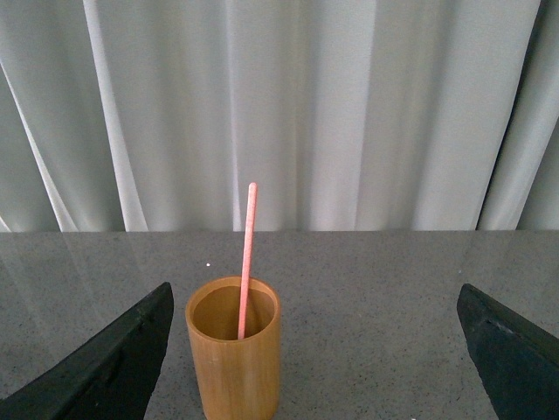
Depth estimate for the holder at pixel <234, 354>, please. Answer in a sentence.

Looking through the camera, the holder at pixel <234, 354> is about 27.7 centimetres away.

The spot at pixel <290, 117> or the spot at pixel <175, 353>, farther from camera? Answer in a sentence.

In this photo, of the spot at pixel <290, 117> and the spot at pixel <175, 353>, the more distant one is the spot at pixel <290, 117>.

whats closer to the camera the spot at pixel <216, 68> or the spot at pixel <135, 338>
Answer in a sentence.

Depth-wise, of the spot at pixel <216, 68> and the spot at pixel <135, 338>, the nearer is the spot at pixel <135, 338>.

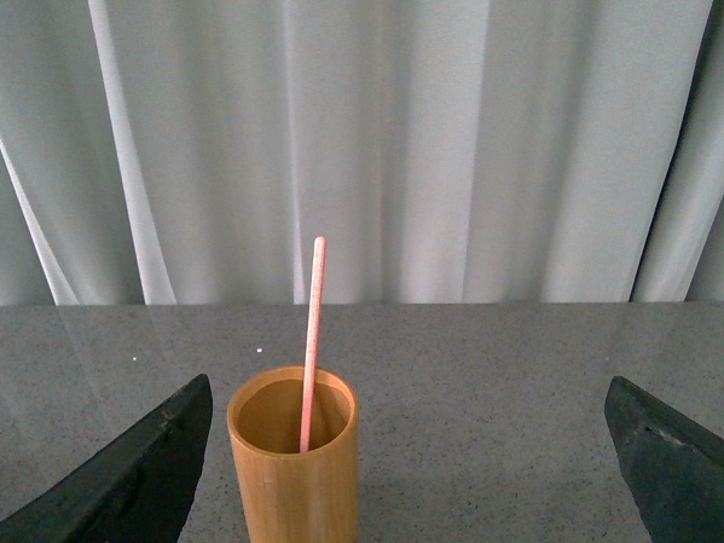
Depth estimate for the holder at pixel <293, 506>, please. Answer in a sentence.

Looking through the camera, the holder at pixel <293, 506> is about 28.8 centimetres away.

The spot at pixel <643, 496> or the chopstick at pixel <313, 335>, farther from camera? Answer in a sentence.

In this photo, of the spot at pixel <643, 496> and the chopstick at pixel <313, 335>, the more distant one is the chopstick at pixel <313, 335>.

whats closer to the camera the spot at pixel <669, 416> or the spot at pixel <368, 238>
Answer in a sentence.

Depth-wise, of the spot at pixel <669, 416> and the spot at pixel <368, 238>, the nearer is the spot at pixel <669, 416>.

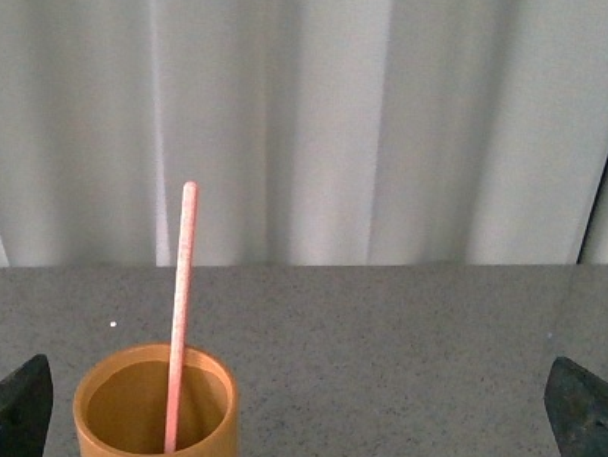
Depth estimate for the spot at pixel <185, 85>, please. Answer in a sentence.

Looking through the camera, the spot at pixel <185, 85> is about 54.0 centimetres away.

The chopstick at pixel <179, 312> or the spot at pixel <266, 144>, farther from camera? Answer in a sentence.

In this photo, of the chopstick at pixel <179, 312> and the spot at pixel <266, 144>, the more distant one is the spot at pixel <266, 144>.

